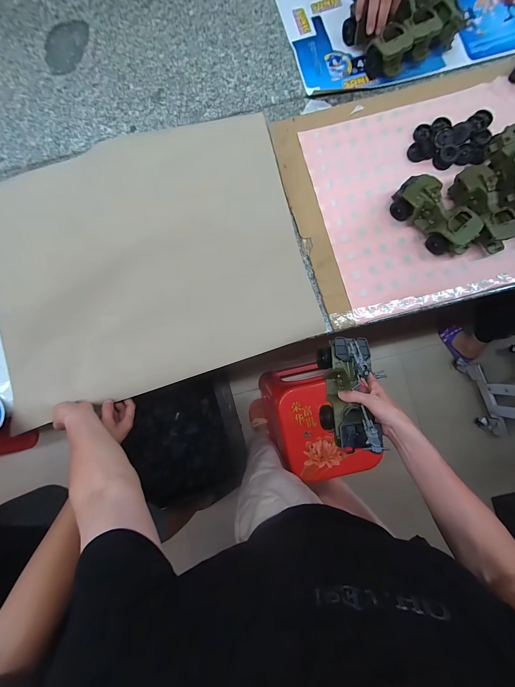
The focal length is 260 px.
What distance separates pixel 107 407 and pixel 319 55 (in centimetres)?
98.3

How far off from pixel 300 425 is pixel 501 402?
93.7cm

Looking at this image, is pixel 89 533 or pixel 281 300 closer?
pixel 89 533

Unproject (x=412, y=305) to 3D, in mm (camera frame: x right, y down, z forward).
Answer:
(350, -86, 590)

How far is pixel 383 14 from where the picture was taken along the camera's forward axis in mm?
569

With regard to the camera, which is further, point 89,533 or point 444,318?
point 444,318

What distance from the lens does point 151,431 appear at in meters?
1.009

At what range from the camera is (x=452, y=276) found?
1.948ft

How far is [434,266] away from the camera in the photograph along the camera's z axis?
0.600 m

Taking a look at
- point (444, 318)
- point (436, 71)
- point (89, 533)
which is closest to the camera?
point (89, 533)

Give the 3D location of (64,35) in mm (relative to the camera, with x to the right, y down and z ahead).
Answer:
(-508, -809, 686)

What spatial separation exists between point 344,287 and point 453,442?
3.616 ft

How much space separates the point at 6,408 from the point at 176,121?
79.4 cm

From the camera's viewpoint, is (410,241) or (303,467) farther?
(303,467)

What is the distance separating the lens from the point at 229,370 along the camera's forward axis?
5.380 ft

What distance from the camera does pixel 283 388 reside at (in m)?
0.961

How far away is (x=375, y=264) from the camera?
60.7 centimetres

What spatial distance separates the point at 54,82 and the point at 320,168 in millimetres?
729

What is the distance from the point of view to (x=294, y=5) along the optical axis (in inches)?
26.49

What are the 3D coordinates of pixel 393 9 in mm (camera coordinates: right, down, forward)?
(295, -725, 567)

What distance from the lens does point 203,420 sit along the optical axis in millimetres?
1010

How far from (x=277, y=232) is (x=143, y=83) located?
1.753 ft

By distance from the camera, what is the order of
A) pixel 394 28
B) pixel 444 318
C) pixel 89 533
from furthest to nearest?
pixel 444 318, pixel 394 28, pixel 89 533
